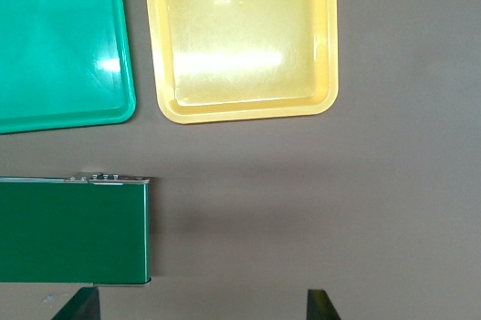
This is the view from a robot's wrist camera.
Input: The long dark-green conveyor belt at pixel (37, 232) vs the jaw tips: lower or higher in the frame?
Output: The long dark-green conveyor belt at pixel (37, 232) is higher in the frame.
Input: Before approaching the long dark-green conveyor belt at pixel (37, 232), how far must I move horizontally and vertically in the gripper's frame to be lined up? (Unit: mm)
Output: Move 258 millimeters to the left and 69 millimeters down.
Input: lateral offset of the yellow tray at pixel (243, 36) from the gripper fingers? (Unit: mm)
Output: It's 33 millimeters to the right.
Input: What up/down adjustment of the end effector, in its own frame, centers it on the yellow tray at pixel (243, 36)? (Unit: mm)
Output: Just 214 millimeters up.
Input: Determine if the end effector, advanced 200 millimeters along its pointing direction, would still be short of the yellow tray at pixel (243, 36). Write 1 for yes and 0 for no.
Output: 1
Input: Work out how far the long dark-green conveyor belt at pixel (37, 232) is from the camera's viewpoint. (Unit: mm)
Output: Depth: 496 millimeters.
